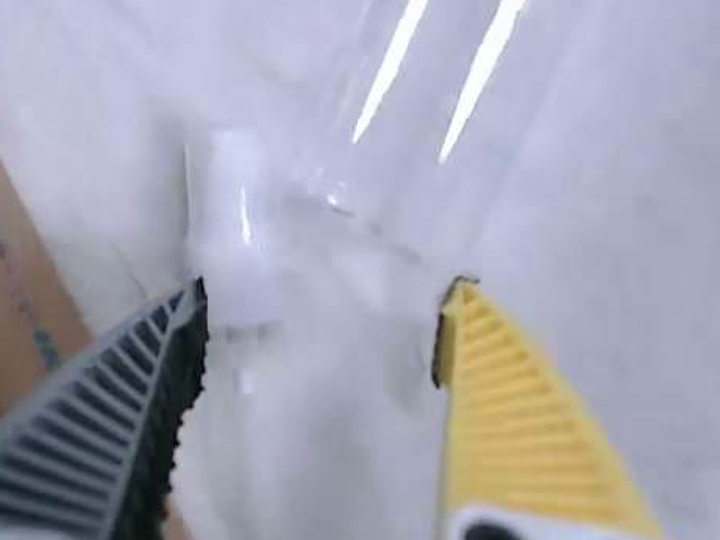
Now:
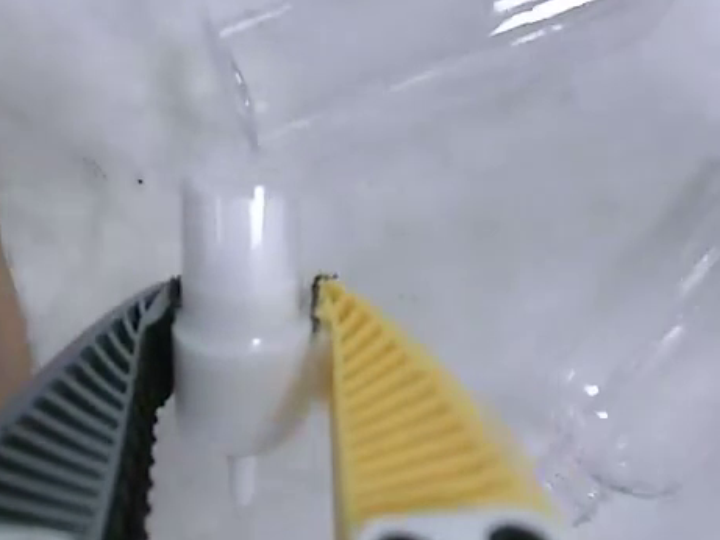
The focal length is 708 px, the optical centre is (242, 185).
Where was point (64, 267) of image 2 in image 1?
hidden
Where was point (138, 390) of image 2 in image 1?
on the gripper
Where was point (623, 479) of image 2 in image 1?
out of view
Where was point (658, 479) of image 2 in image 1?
out of view
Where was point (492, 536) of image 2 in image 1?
on the gripper
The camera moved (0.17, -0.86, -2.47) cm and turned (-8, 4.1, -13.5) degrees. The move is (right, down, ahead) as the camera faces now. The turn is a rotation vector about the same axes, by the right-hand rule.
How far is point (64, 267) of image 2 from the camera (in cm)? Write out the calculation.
Same point in image 1: hidden, so can't triangulate
Estimated depth: about 20.1 cm
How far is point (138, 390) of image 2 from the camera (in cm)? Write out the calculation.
Same point in image 1: it moves with the camera, so can't triangulate
Estimated depth: about 10.3 cm
